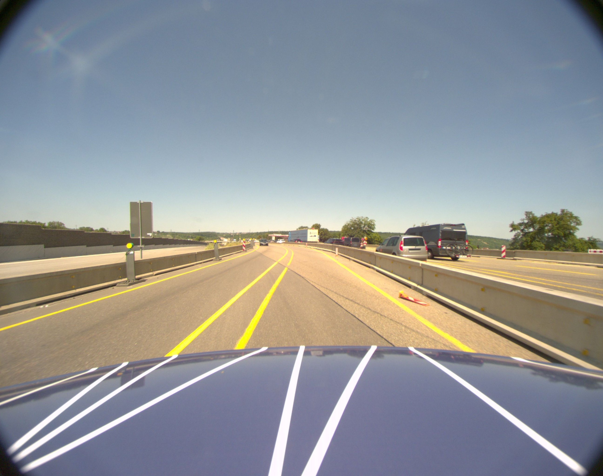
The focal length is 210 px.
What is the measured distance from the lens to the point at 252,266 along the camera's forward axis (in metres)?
12.0

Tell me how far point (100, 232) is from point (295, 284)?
60314mm

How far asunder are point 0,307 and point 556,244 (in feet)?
234

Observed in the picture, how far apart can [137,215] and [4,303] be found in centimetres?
790

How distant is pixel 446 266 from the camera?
1177cm

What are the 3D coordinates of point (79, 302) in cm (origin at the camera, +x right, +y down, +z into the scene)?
(-635, 176, 604)

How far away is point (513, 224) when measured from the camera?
167 ft

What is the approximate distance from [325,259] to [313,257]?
6.31 ft

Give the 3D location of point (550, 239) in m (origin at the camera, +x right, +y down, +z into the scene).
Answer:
(52.25, -0.20, 44.65)

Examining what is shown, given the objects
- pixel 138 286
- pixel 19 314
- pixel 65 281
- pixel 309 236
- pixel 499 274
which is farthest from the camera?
pixel 309 236

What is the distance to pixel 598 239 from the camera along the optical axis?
137ft

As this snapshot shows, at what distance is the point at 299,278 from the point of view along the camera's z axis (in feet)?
28.0

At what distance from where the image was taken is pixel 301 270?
10.2 m

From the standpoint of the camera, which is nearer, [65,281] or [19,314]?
[19,314]

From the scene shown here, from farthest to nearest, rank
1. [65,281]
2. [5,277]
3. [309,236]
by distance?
[309,236] > [5,277] > [65,281]

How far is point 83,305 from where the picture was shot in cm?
571

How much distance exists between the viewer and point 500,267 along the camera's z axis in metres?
12.2

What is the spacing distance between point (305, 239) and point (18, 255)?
4560 cm

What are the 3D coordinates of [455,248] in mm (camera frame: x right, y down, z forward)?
(9124, 481, 12633)

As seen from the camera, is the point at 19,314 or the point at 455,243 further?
the point at 455,243

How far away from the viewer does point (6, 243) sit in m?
27.7

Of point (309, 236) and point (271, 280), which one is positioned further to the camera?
point (309, 236)

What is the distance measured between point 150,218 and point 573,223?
243 feet
